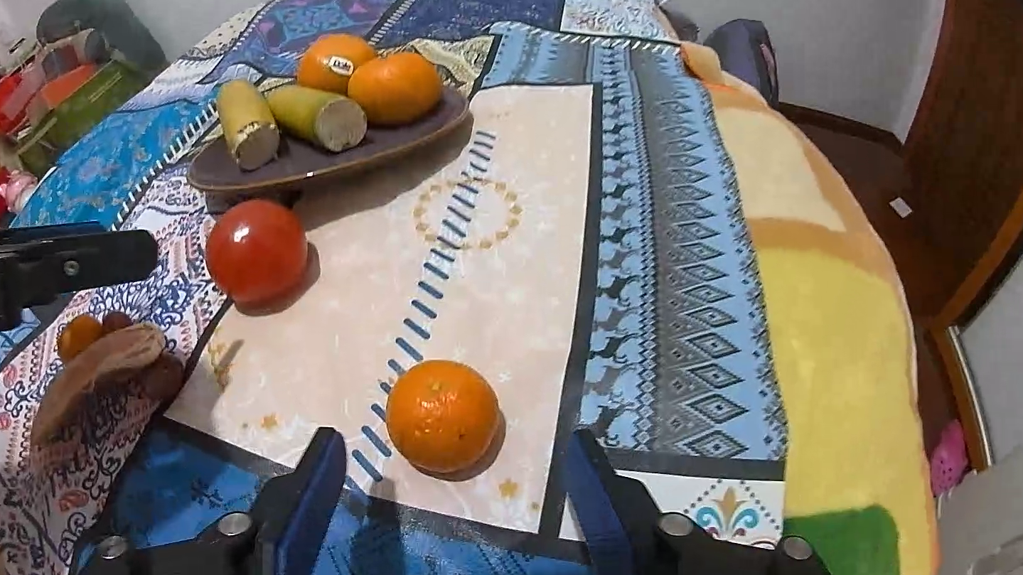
If the orange at pixel <442, 411> were shoved straight away from the red tomato at pixel <256, 246>, which way would it slide in the camera's view, left or right?
right

Which side of the red tomato at pixel <256, 246> needs a block so the orange at pixel <442, 411> can't slide sideways into it, right or left, from the camera's view?
right

With the gripper at the image centre, which of its sides is less likely to bump the dark round plate at pixel <217, 170>, left or right?
right

